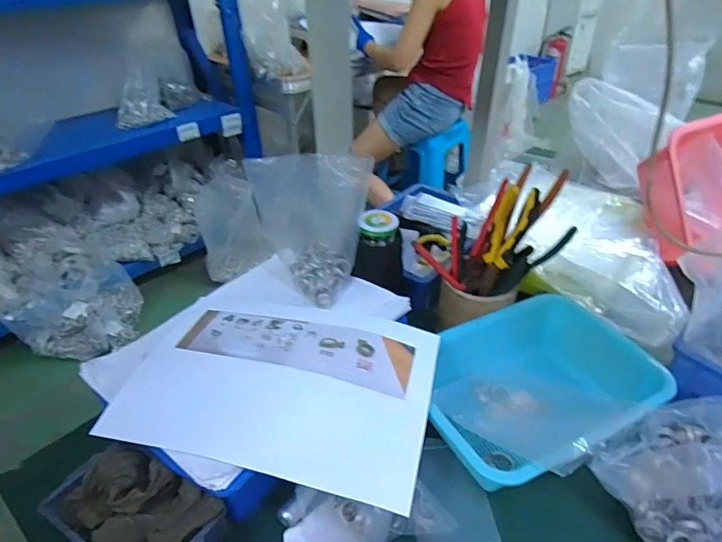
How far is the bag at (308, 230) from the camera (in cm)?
53.2
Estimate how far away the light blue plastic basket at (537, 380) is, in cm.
54.2
